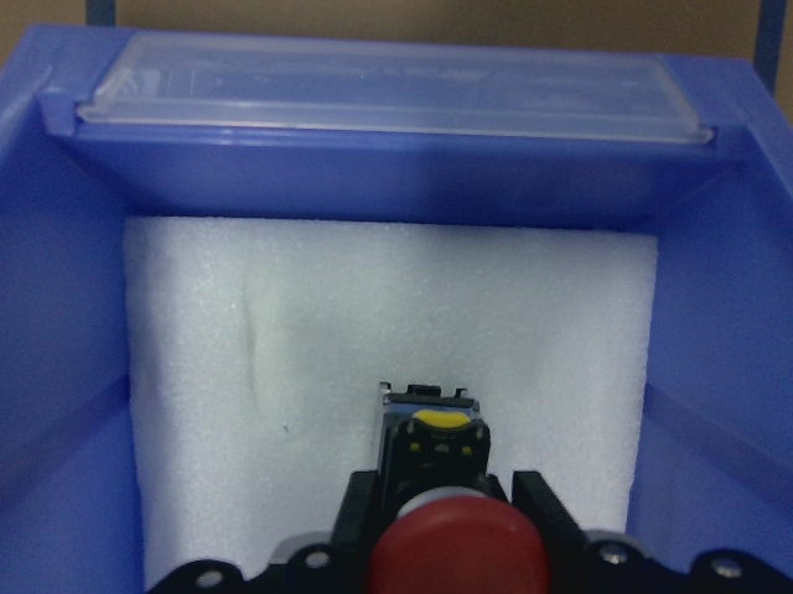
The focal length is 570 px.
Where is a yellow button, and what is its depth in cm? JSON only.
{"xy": [439, 420], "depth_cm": 15.6}
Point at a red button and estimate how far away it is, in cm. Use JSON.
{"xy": [461, 545], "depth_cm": 11.2}
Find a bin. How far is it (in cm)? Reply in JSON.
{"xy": [125, 123], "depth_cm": 13.9}
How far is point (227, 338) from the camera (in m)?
0.185
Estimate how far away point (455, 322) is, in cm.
18.9
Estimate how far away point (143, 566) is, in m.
0.195
